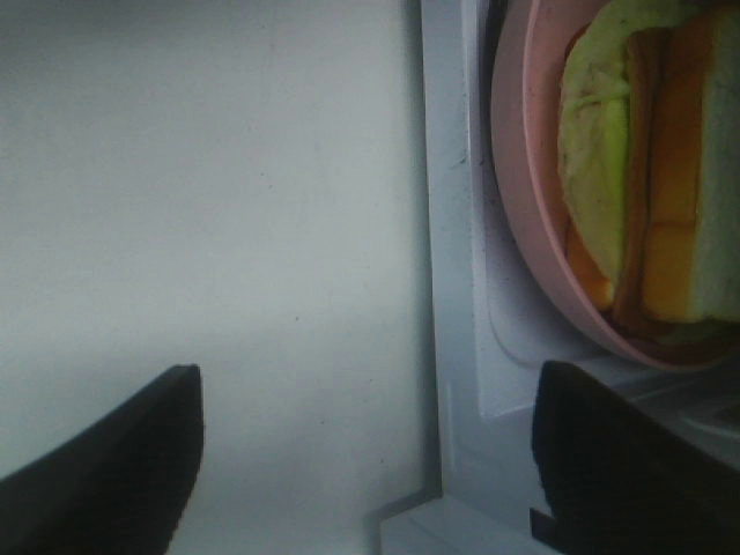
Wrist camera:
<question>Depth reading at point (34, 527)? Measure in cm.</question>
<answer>Roughly 6.4 centimetres</answer>
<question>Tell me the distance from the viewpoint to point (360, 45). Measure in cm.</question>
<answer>Roughly 26.4 centimetres</answer>
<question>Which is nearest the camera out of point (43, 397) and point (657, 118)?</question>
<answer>Point (43, 397)</answer>
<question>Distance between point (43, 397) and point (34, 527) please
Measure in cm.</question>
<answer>Roughly 15.7 centimetres</answer>
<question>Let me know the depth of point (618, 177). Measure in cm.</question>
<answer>Roughly 24.1 centimetres</answer>
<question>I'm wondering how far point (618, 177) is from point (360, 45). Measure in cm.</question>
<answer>Roughly 12.6 centimetres</answer>
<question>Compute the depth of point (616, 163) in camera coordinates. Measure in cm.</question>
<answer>Roughly 24.1 centimetres</answer>
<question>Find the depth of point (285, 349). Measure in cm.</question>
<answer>Roughly 24.6 centimetres</answer>
